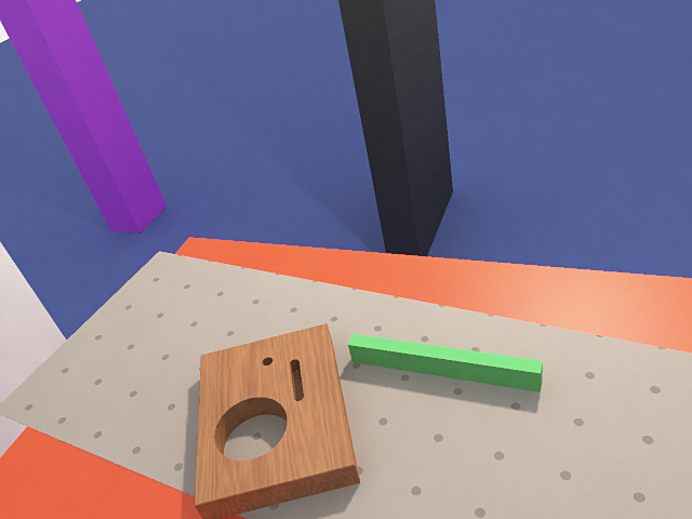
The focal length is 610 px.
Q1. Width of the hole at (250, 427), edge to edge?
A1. 49 mm.

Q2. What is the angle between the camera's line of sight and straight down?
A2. 52 deg.

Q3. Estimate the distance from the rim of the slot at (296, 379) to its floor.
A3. 11 mm.

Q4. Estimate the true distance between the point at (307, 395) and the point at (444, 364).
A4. 95 mm.

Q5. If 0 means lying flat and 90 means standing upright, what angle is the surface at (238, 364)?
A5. 0 deg.

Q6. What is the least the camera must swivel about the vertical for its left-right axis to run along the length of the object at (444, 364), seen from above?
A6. 21 deg.

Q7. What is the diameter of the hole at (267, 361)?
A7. 8 mm.

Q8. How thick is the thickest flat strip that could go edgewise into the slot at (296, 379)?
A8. 7 mm.

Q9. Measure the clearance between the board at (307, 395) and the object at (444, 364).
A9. 12 mm.

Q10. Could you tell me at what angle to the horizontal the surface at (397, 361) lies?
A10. 90 deg.

